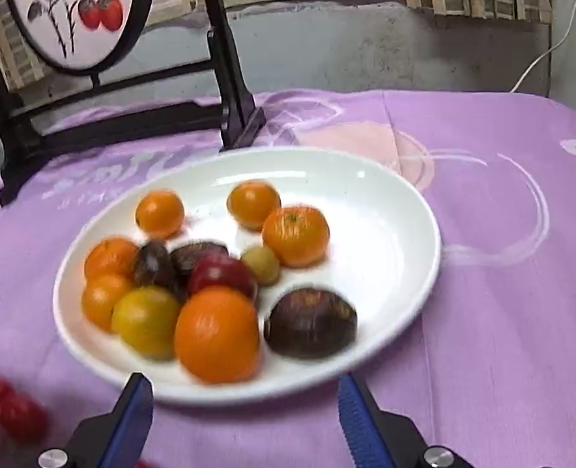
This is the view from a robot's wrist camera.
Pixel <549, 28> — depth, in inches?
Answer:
29.8 inches
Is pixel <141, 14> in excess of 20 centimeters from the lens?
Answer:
yes
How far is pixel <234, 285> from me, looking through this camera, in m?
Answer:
0.210 meters
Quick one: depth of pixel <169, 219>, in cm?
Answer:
29.6 centimeters
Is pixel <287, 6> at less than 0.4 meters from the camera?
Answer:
no
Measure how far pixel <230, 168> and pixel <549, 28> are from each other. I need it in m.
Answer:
0.955 meters
